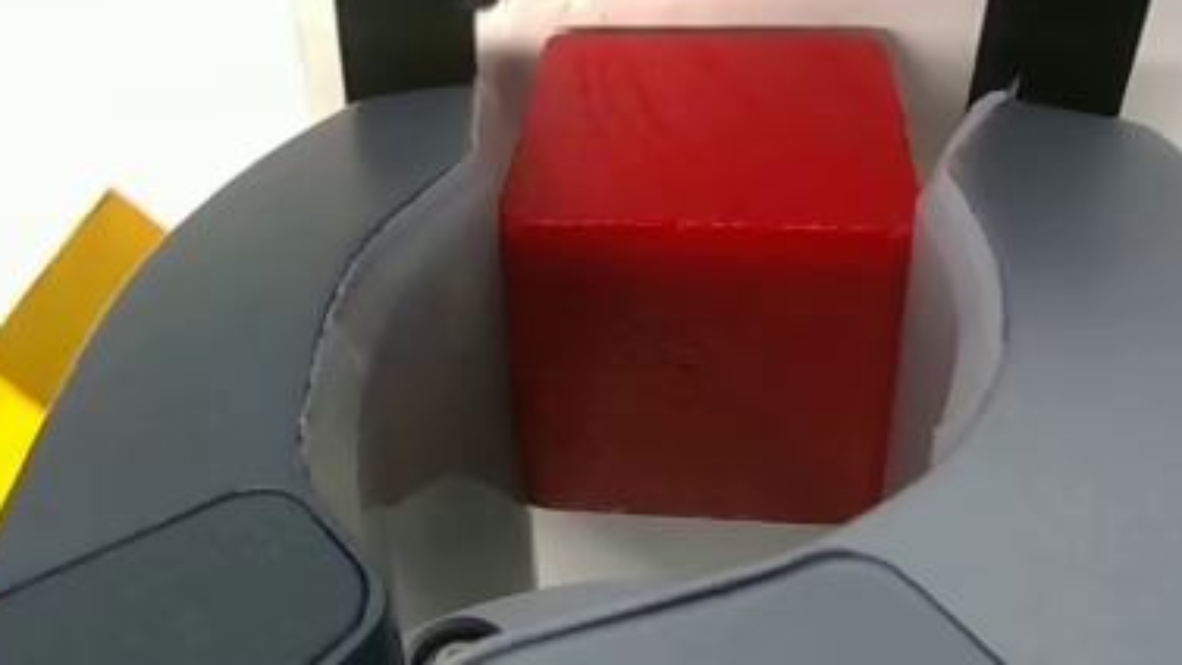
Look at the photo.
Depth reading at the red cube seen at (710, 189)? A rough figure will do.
117 mm

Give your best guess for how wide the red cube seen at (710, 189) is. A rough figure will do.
37 mm

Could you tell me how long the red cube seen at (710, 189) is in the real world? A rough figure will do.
56 mm

